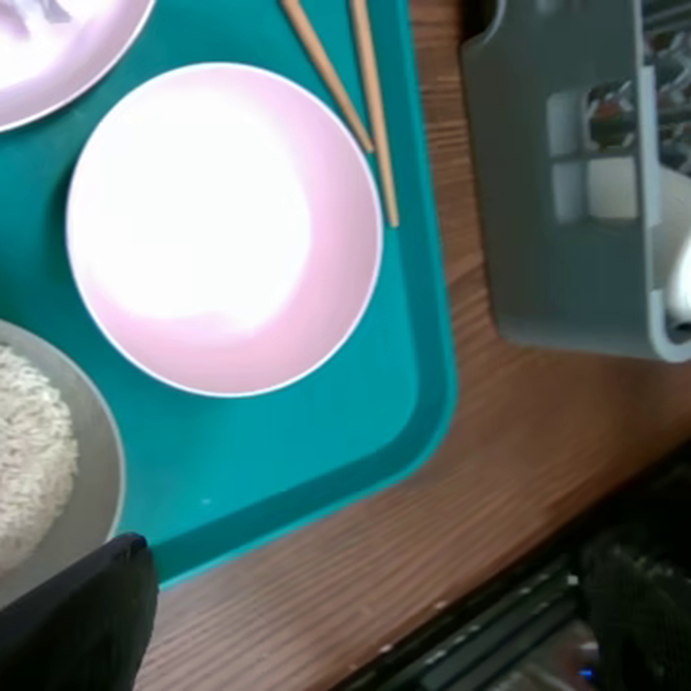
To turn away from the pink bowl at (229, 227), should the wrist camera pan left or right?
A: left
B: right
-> B
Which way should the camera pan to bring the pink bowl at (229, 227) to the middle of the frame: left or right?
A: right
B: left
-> B
